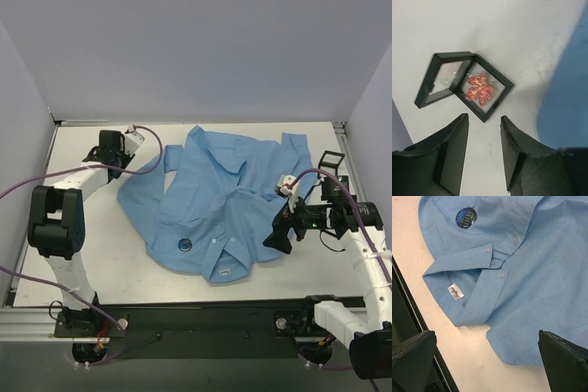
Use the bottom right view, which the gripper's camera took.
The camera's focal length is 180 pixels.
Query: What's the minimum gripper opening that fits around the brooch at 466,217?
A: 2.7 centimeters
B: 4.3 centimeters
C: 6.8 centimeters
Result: B: 4.3 centimeters
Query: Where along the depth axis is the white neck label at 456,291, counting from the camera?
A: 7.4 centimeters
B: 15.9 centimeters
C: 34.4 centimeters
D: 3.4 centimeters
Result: C: 34.4 centimeters
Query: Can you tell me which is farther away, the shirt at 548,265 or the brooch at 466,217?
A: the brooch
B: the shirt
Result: A: the brooch
